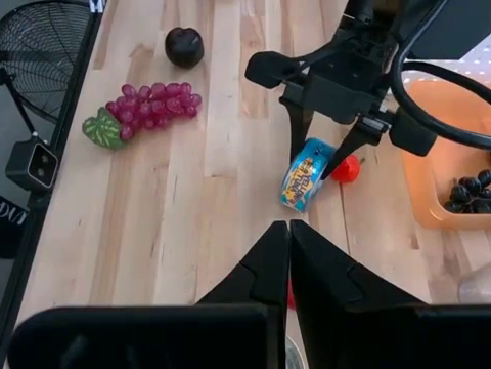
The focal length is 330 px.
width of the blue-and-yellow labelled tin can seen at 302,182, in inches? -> 1.6
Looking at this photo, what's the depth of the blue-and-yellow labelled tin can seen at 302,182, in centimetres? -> 35.5
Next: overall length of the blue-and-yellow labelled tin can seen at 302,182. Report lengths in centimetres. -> 8.2
